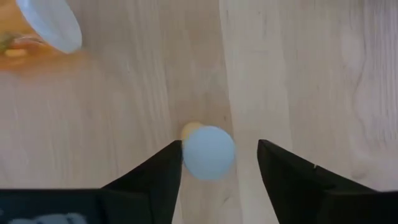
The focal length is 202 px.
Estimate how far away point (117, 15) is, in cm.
15.2
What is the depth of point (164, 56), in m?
0.15
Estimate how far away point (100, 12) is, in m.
0.15
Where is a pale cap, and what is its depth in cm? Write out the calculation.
Pixel: (208, 152)
Endpoints: (209, 126), (209, 179)
Size in the image = 179 - 126 = 53 px
Actual size ≈ 2.6 cm
Depth = focal length × actual size / size in the image = 202 × 2.6 / 53 = 9.9 cm
